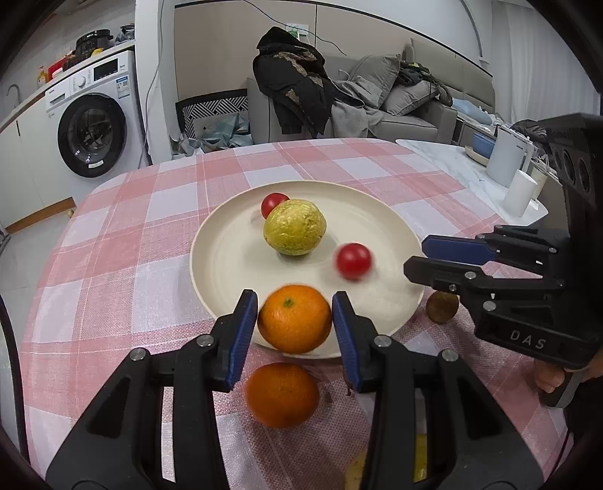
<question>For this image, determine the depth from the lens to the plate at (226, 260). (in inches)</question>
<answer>7.6 inches.</answer>
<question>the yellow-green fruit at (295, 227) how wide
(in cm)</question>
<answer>4.4 centimetres.</answer>
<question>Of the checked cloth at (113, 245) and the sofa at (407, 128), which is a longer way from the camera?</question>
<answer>The sofa.</answer>
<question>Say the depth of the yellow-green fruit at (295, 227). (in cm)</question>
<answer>17.1 centimetres.</answer>
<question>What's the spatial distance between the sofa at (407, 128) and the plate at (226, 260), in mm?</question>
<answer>1451 millimetres.</answer>
